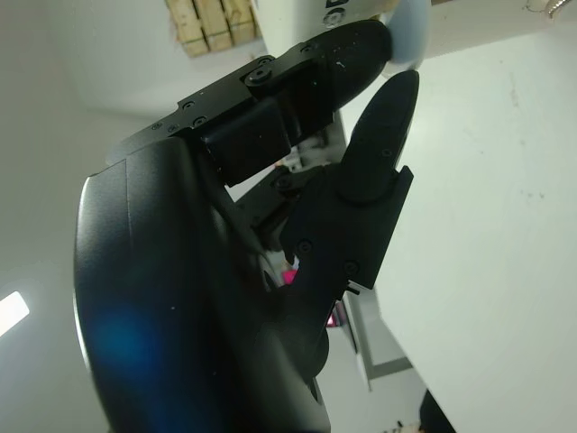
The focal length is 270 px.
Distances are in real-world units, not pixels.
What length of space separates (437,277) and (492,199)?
0.196 meters

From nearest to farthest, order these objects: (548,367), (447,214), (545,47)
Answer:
(545,47) < (548,367) < (447,214)

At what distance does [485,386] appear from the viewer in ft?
1.201

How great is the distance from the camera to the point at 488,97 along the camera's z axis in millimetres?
222

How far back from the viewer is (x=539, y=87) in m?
0.178

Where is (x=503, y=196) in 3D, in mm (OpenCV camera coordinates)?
(200, -12, 240)

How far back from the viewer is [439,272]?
0.399 metres

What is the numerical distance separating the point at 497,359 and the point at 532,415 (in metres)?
0.062

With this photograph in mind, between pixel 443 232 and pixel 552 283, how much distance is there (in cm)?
14.2

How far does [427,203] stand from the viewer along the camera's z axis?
370 millimetres

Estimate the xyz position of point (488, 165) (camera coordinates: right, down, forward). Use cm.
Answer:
(19.1, -4.1, 24.7)

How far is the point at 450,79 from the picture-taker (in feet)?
0.845

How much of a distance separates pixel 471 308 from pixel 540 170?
221mm

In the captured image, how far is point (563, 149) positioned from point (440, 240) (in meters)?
0.213

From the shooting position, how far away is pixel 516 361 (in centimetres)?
28.9

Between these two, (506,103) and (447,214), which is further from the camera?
(447,214)

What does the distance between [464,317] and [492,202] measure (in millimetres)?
198

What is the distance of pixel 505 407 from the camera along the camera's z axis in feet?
1.091

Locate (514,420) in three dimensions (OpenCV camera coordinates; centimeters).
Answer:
(29.1, 26.4, 32.0)

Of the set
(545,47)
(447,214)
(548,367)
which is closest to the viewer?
(545,47)

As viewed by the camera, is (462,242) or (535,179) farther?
(462,242)

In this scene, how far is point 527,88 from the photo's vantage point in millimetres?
187

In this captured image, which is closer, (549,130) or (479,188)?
(549,130)
